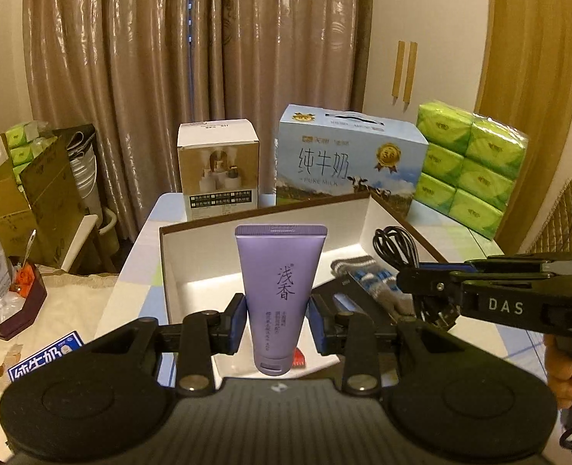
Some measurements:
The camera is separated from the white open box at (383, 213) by 18 inches.
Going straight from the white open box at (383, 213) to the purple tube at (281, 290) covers 14 inches.
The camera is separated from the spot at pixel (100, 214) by 51 inches.
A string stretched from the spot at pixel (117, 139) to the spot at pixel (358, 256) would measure 53 inches.
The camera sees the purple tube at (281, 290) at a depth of 6 inches.
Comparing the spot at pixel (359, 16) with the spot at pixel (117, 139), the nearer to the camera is the spot at pixel (359, 16).
